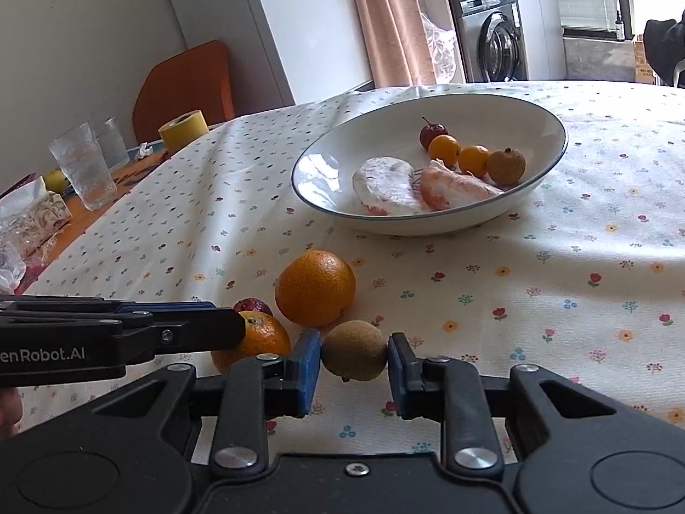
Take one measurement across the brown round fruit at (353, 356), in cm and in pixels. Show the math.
True span ≈ 1.9 cm
Edges: (351, 378), (357, 320)
Apparent span = sqrt((357 - 351)^2 + (378 - 320)^2) = 58 px
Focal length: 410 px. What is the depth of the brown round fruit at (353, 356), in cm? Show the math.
Depth = focal length * true span / apparent span = 410 * 1.9 / 58 = 13.4 cm
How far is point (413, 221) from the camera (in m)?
0.215
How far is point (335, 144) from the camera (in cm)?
34.4
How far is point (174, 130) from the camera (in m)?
0.583
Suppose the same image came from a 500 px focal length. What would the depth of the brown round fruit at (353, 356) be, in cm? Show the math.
Depth = focal length * true span / apparent span = 500 * 1.9 / 58 = 16.4 cm
